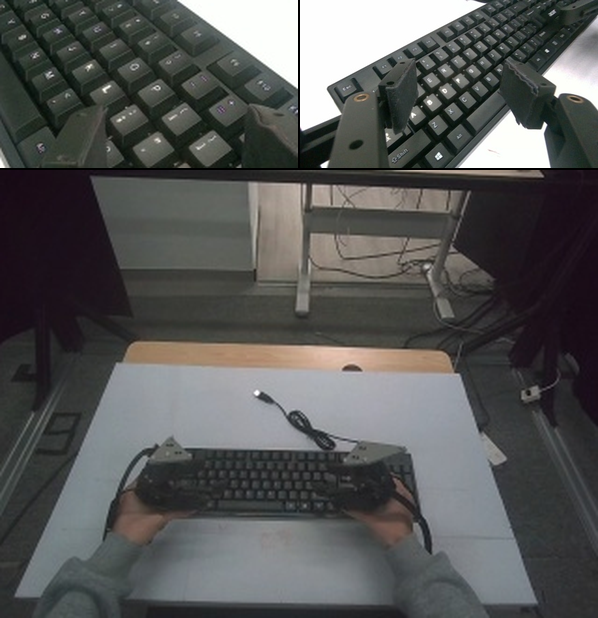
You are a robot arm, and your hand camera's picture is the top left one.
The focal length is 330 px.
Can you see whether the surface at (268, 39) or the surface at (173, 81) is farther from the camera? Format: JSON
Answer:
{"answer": "surface at (268, 39)"}
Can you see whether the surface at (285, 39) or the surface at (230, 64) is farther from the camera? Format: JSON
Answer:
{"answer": "surface at (285, 39)"}
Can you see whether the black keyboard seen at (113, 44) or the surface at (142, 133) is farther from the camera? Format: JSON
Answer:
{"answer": "black keyboard seen at (113, 44)"}
